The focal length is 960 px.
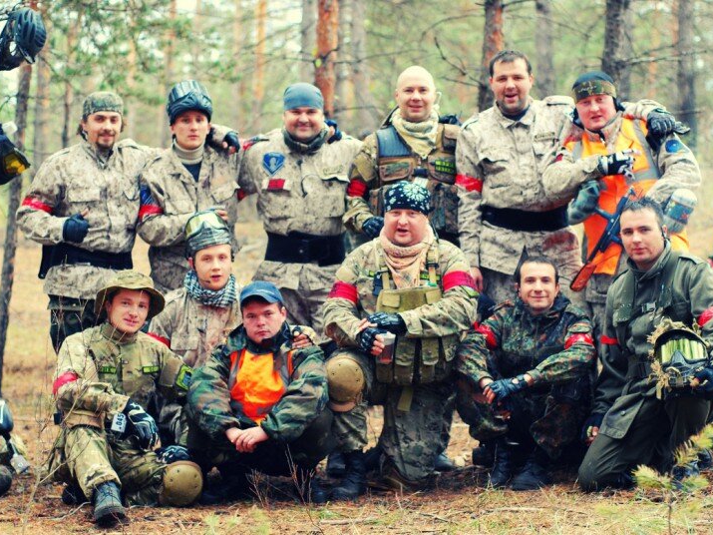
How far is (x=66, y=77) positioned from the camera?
10612mm

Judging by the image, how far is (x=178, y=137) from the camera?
283 inches

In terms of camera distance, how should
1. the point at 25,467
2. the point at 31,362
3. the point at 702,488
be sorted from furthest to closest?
1. the point at 31,362
2. the point at 25,467
3. the point at 702,488

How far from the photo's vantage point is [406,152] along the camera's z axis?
7.15m

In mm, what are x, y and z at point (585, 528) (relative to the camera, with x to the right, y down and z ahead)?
(1182, 1344, 4916)

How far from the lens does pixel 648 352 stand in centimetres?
565

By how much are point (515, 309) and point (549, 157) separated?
1.19 meters

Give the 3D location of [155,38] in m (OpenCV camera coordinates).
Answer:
(-2.57, -2.92, 12.25)

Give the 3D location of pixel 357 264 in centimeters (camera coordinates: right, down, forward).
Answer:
(1, -2, 648)

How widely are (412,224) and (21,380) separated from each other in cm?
660

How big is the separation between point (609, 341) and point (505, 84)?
6.69 feet

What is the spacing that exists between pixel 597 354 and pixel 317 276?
2150 mm

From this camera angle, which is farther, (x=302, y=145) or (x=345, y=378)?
(x=302, y=145)

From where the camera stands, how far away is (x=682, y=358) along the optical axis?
5196 mm

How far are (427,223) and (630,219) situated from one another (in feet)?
4.45

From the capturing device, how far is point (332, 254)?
7.40m

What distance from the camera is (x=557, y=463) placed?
21.0 ft

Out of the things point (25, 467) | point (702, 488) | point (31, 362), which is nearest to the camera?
point (702, 488)

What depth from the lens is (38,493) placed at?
6.22 metres

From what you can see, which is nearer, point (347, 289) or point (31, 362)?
point (347, 289)

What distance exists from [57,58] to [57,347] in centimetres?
479

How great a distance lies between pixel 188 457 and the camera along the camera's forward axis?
5.99 m

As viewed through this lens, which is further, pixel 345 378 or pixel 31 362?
pixel 31 362
